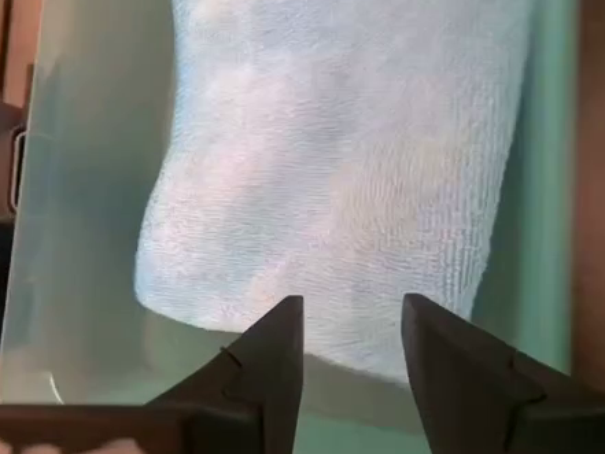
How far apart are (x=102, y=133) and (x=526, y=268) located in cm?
21.1

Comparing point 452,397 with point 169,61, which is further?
point 169,61

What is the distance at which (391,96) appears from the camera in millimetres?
170

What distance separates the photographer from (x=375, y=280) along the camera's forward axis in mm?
162

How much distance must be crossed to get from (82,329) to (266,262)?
0.111m

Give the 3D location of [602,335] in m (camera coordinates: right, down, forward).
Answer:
(0.098, 0.036, 0.142)

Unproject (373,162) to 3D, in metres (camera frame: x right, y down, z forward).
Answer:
(0.027, -0.024, 0.169)

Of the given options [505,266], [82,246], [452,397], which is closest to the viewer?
[452,397]

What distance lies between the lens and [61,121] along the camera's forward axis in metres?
0.229

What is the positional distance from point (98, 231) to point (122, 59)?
0.092 meters

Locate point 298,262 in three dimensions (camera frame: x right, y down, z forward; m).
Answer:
(-0.002, 0.014, 0.178)

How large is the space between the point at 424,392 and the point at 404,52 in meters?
0.128

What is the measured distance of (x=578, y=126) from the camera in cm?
15.3

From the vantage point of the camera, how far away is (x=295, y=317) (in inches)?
3.56

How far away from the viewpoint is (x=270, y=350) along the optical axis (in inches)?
2.88

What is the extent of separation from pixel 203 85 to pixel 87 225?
0.310ft

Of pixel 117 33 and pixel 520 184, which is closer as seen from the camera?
pixel 520 184

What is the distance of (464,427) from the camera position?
0.233 feet

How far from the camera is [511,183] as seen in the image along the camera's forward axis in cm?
15.7

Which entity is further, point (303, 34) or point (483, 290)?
point (303, 34)

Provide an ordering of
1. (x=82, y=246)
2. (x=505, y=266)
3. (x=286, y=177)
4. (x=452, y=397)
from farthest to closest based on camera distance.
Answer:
(x=82, y=246), (x=286, y=177), (x=505, y=266), (x=452, y=397)

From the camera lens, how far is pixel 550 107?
0.156 meters

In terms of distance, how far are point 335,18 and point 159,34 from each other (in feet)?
0.348
